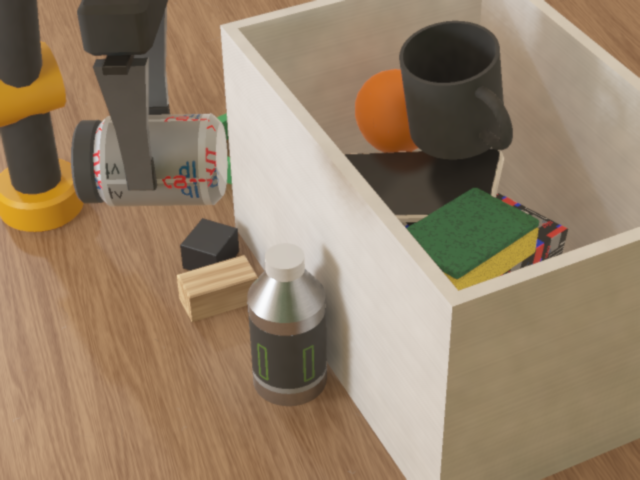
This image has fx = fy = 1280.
Measured from the camera, the block located at column 209, row 245 is 114.7 cm away.
The distance from the camera to the spot at pixel column 432, row 437 is 90.5 cm.
Judging by eye, the sponge located at column 476, row 237 is 95.9 cm from the camera.
In the depth comparison of the jar located at column 174, row 155 and the spot at pixel column 36, row 350, the closer one is the jar located at column 174, row 155.
The photo places the spot at pixel column 56, row 50 at a depth of 145.3 cm.
